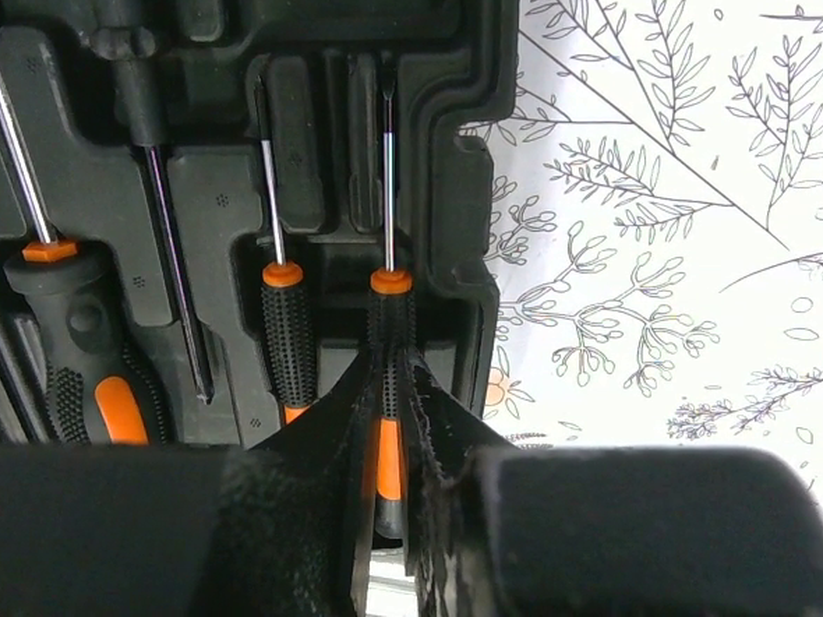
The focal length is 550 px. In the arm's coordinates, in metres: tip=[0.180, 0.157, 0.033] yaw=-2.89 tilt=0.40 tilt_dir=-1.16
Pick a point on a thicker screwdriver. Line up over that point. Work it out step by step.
Thicker screwdriver: pixel (102, 392)
Where the gripper would land: (396, 301)
Gap right in the image ≈ -0.085 m
Gap up in the image ≈ -0.015 m
Image right, in the arm's axes = (cos(yaw), sin(yaw)) = (cos(-2.89), sin(-2.89)) = (-0.969, -0.249)
Image up, in the arm's axes = (-sin(yaw), cos(yaw)) = (0.249, -0.969)
Move = gap right × image right + gap up × image up = -0.085 × (-0.969, -0.249) + (-0.015) × (0.249, -0.969) = (0.079, 0.036) m
New position = tip + move = (0.180, 0.157) + (0.079, 0.036) = (0.259, 0.193) m
Length of the move = √(0.079² + 0.036²) = 0.087 m
Lined up already (within 0.02 m)? 0.087 ≥ 0.02, so no
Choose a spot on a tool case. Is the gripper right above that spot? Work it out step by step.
Tool case: pixel (307, 17)
Where the gripper would land: (396, 301)
Gap right in the image ≈ -0.021 m
Gap up in the image ≈ 0.083 m
Image right, in the arm's axes = (cos(yaw), sin(yaw)) = (cos(-2.89), sin(-2.89)) = (-0.969, -0.249)
Image up, in the arm's axes = (-sin(yaw), cos(yaw)) = (0.249, -0.969)
Move = gap right × image right + gap up × image up = -0.021 × (-0.969, -0.249) + 0.083 × (0.249, -0.969) = (0.041, -0.075) m
New position = tip + move = (0.180, 0.157) + (0.041, -0.075) = (0.221, 0.082) m
Length of the move = √(0.041² + (-0.075)²) = 0.085 m
Lined up (within 0.02 m)? 0.085 ≥ 0.02, so no
